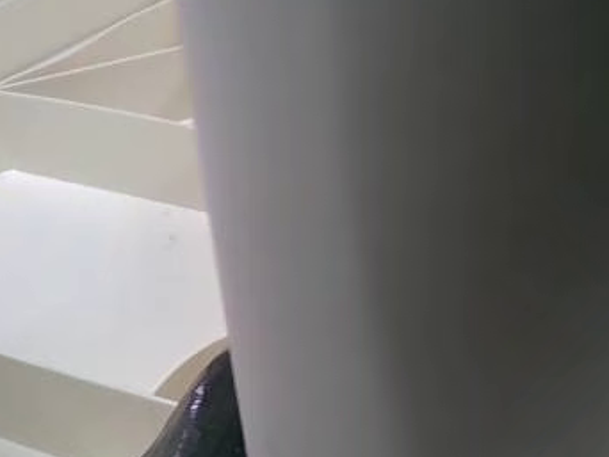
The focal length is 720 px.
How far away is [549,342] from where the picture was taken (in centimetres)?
4.6

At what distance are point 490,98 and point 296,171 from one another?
0.046 feet

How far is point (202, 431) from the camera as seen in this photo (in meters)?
0.07

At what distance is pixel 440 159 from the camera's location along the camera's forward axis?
0.141 ft

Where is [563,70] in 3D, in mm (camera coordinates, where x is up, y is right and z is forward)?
(9, 14, 39)

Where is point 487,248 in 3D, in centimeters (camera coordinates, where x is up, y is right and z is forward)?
(-0.1, 1.1, 4.4)

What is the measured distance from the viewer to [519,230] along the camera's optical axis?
4.3cm

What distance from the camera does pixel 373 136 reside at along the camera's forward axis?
0.145 feet

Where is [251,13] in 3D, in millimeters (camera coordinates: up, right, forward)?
(13, -3, 46)

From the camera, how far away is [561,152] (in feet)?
0.13

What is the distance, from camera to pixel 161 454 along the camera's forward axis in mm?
66

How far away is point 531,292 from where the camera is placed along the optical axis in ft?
0.15

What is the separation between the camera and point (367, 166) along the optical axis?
45 mm
